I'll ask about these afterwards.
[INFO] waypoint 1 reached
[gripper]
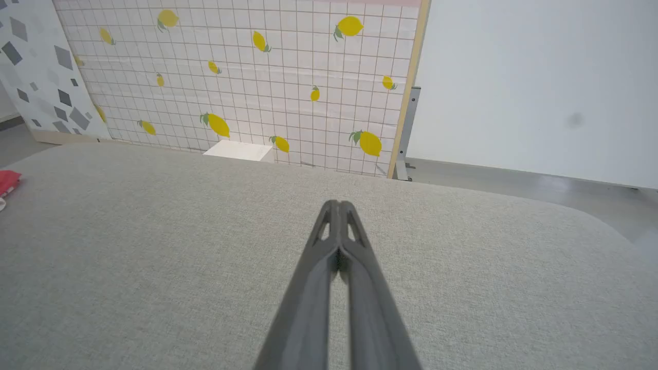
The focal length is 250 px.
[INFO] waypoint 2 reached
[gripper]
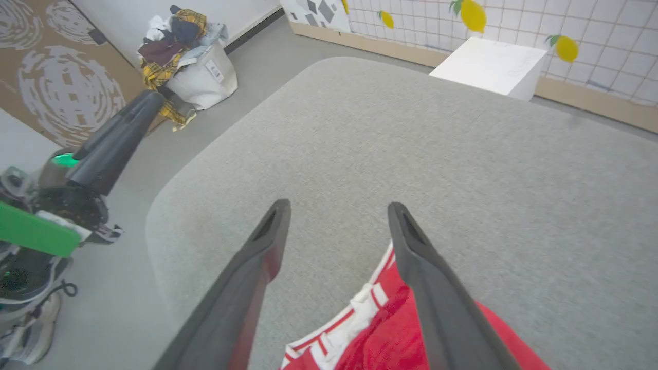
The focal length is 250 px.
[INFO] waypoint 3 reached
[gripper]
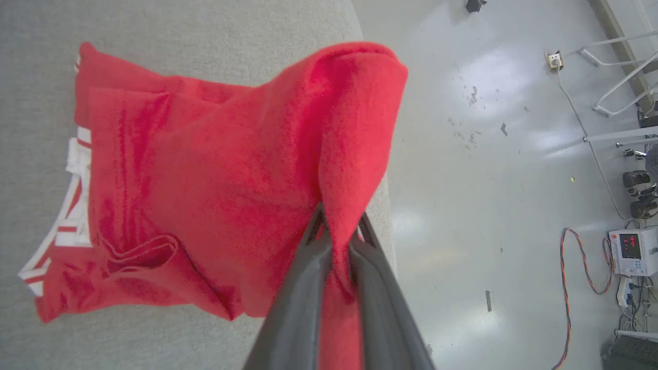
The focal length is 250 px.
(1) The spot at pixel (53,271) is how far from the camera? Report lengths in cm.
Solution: Approx. 14.4 cm
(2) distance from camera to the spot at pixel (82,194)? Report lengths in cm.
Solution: Approx. 15.6 cm
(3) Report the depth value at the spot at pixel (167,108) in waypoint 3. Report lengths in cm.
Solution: Approx. 16.8 cm
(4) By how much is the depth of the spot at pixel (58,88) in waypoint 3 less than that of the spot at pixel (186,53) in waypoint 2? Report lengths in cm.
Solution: 107.0 cm
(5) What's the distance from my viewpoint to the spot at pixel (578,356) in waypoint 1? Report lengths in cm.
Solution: Approx. 20.2 cm
